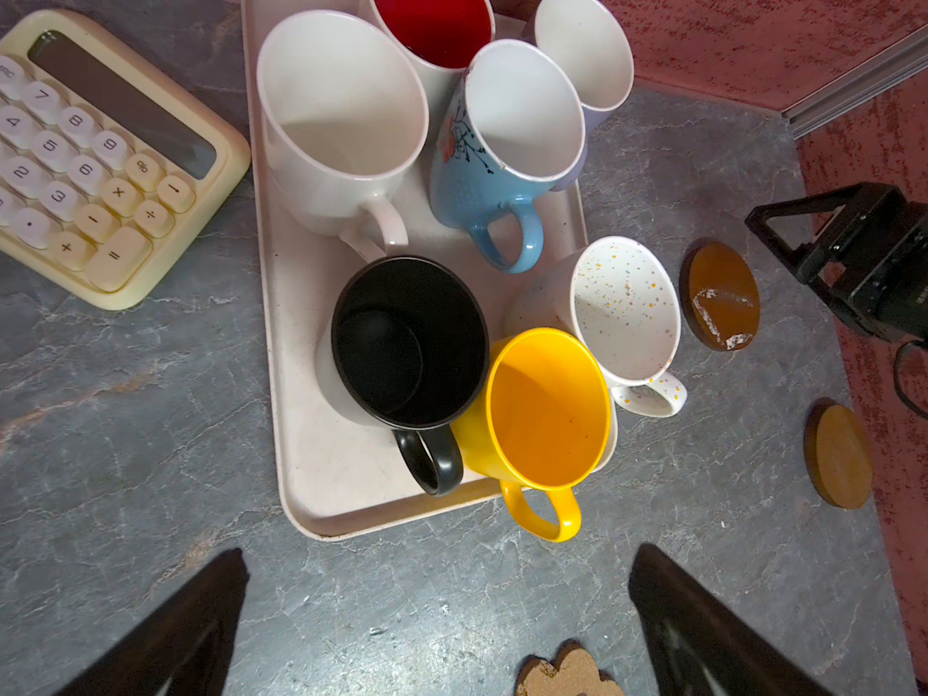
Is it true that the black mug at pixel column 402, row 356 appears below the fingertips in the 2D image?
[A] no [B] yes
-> A
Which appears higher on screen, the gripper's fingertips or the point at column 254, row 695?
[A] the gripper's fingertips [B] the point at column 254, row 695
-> A
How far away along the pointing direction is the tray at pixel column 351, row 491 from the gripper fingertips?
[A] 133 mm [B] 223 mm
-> A
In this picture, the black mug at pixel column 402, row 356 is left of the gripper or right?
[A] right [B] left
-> B
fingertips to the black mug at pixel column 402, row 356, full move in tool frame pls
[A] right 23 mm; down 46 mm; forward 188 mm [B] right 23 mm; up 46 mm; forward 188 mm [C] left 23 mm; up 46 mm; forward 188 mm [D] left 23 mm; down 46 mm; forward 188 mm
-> D
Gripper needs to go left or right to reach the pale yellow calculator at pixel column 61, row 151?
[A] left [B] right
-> A
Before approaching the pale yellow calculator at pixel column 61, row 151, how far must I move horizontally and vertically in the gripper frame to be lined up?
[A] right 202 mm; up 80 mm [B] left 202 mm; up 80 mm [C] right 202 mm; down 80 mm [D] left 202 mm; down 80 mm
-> B
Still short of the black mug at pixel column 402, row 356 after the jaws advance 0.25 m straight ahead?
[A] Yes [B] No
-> B
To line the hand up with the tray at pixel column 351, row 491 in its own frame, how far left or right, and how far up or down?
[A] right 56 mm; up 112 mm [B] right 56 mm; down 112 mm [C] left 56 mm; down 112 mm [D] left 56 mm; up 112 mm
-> C
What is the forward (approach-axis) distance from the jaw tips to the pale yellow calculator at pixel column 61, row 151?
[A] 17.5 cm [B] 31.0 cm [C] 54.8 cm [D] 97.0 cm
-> A
